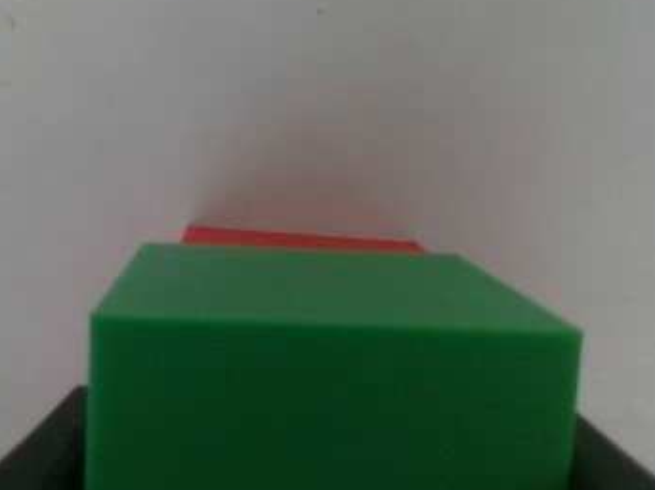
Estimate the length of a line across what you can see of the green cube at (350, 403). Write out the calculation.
Real size ≈ 5.3 cm
Endpoints: (88, 403), (575, 403)
Apparent size = 575 - 88 = 487 px
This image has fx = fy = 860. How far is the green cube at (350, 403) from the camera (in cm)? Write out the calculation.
Depth = focal length · real size / apparent size = 860 · 5.3 / 487 = 9.4 cm
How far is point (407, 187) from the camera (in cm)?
18.7
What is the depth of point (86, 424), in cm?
9.4
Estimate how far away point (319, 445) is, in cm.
9.3
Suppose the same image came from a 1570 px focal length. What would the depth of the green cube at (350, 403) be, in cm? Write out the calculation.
Depth = focal length · real size / apparent size = 1570 · 5.3 / 487 = 17.1 cm
